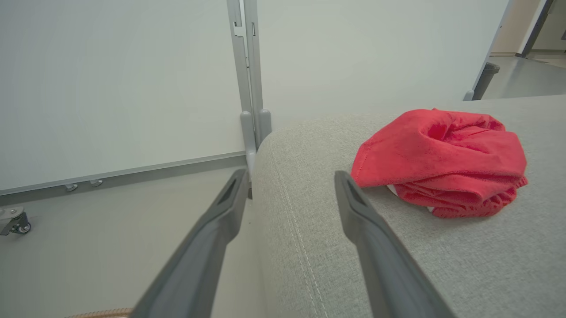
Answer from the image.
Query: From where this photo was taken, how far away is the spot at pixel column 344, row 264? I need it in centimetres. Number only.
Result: 19.5
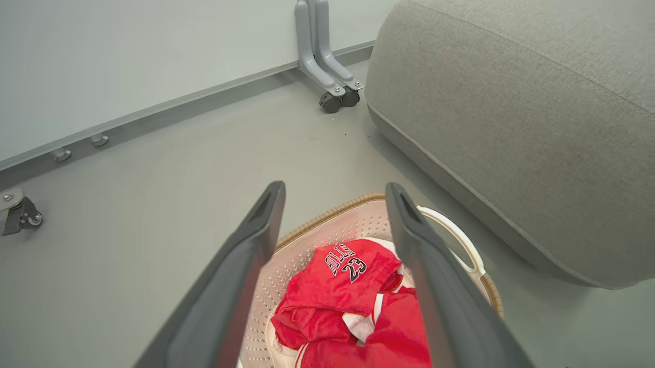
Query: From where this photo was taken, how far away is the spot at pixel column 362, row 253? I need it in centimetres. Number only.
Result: 38.3
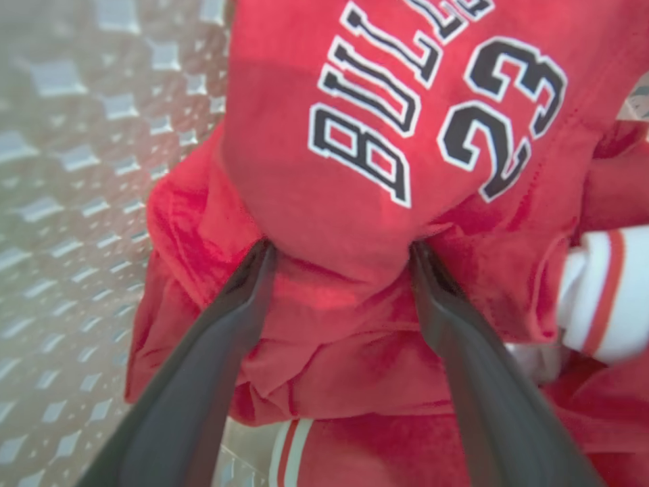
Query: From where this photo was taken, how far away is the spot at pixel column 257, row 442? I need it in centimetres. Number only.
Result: 15.1
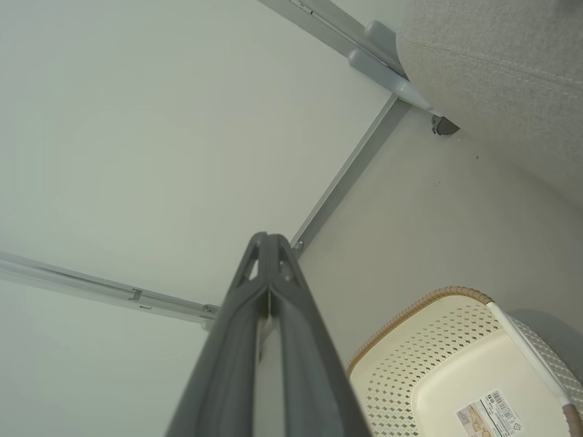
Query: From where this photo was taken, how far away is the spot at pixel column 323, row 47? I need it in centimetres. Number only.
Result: 71.3
